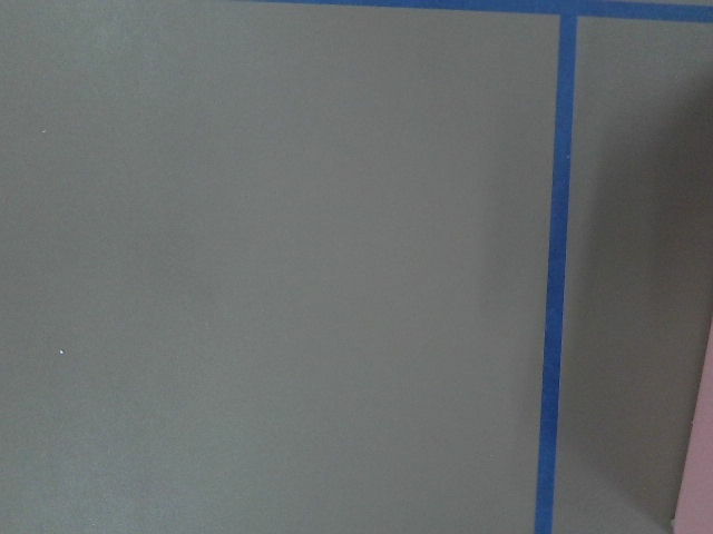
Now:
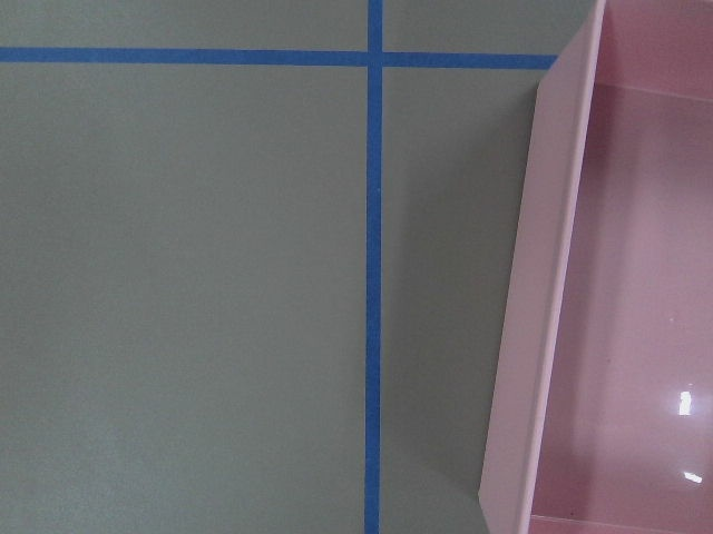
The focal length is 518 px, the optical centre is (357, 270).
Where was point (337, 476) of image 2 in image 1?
[502, 493]
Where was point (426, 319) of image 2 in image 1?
[618, 311]
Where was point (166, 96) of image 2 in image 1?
[328, 40]
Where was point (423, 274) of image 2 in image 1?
[617, 257]
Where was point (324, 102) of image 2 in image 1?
[508, 54]
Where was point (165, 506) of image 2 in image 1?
[298, 515]
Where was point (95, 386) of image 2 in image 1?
[226, 368]
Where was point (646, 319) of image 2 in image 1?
out of view
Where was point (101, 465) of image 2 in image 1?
[228, 461]
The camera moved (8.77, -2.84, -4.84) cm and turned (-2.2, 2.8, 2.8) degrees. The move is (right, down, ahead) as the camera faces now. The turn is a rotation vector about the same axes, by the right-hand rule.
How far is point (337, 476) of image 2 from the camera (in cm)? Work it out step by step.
In image 1: (502, 493)
Lens distortion: small
Corrected for the turn = (502, 493) rotated by (2.2, -2.8, -2.8) degrees = (483, 461)
Shift in x = 483 − 337 = 146 px
Pixels from centre = 483 − 357 = 126 px
Depth = (focal length × move right − pixels from centre × move ahead) ÷ shift = (518 × 8.77 − 126 × (-4.84)) ÷ 146 = (4542.86 − (-609.84)) ÷ 146 = 5152.7 ÷ 146 = 35.3 cm
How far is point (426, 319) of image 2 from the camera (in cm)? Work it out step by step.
In image 1: (618, 311)
Lens distortion: small
Corrected for the turn = (618, 311) rotated by (2.2, -2.8, -2.8) degrees = (588, 278)
Shift in x = 588 − 426 = 162 px
Pixels from centre = 588 − 357 = 231 px
Depth = (focal length × move right − pixels from centre × move ahead) ÷ shift = (518 × 8.77 − 231 × (-4.84)) ÷ 162 = (4542.86 − (-1118.04)) ÷ 162 = 5660.9 ÷ 162 = 34.9 cm
